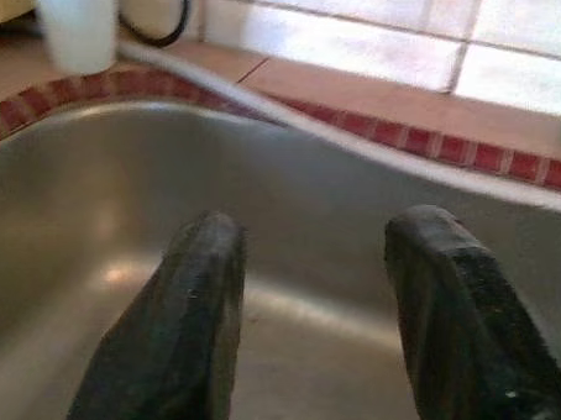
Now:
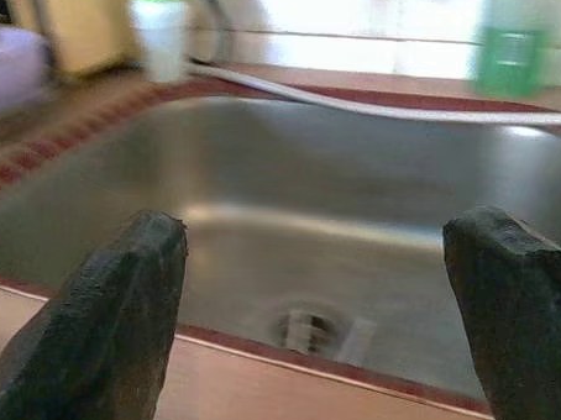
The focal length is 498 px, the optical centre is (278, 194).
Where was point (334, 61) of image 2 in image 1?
[352, 59]
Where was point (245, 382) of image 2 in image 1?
out of view
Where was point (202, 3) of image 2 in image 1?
out of view
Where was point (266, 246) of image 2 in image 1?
hidden
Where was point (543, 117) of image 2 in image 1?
out of view
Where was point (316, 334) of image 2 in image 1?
out of view
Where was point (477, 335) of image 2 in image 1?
on the gripper
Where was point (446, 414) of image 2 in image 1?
out of view
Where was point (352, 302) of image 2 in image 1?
out of view
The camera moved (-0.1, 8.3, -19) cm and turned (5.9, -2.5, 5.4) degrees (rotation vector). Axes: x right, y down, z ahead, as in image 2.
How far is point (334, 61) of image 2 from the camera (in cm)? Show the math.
In image 1: (352, 59)
Lens distortion: small
With the camera's turn undone = (352, 59) rotated by (-5.9, 2.5, -5.4) degrees = (362, 105)
Shift in y = 105 − 61 = 44 px
Pixels from centre = 105 − 194 = -89 px
Depth = (focal length × move down − pixels from centre × move ahead) ÷ shift = (498 × 8.3 − (-89) × (-19)) ÷ 44 = (4133.4 − 1691) ÷ 44 = 2442.4 ÷ 44 = 55.5 cm
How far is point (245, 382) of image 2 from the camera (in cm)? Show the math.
In image 1: out of view, so can't triangulate
Depth ≈ 17.7 cm
